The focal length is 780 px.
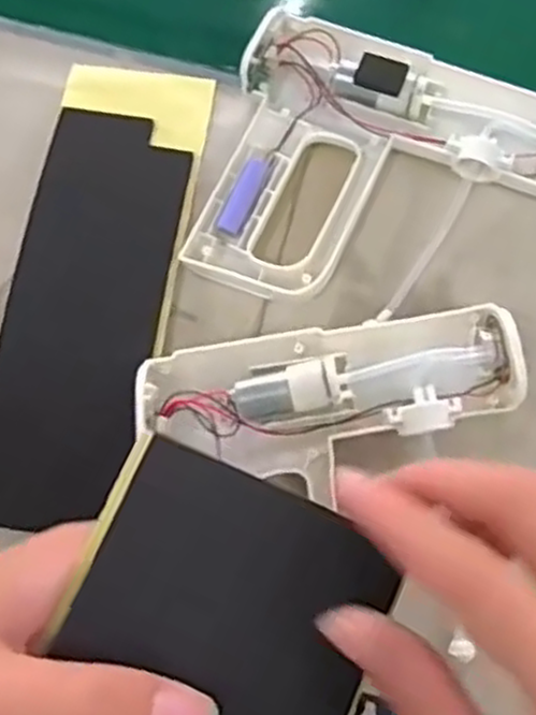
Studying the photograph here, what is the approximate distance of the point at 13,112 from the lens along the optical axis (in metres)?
0.51

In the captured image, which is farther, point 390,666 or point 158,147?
point 158,147

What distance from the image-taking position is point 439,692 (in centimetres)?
21.5

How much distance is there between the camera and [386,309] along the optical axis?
471mm

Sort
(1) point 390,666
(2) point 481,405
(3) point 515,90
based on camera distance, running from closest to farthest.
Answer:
(1) point 390,666 < (2) point 481,405 < (3) point 515,90

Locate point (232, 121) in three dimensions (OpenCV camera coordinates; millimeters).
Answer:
(-24, -156, 510)

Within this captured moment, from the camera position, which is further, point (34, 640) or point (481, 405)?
point (481, 405)

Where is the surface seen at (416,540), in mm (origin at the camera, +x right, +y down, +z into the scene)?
(41, 50, 220)

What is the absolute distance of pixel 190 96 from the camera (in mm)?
515

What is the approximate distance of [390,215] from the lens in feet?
1.62

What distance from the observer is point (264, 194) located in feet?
1.57

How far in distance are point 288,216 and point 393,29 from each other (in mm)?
183

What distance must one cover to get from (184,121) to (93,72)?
0.07 metres

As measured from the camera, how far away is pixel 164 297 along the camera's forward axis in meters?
0.48

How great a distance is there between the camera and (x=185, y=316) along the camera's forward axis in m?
0.49

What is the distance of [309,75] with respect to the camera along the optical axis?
1.647ft

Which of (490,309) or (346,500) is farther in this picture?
(490,309)

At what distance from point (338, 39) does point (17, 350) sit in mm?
281

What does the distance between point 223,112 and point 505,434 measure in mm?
274

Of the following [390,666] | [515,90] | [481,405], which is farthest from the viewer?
[515,90]

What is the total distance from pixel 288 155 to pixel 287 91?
0.05m

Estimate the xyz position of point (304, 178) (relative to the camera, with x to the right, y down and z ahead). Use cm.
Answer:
(2.4, -11.5, 49.7)

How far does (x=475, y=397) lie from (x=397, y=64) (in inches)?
8.24
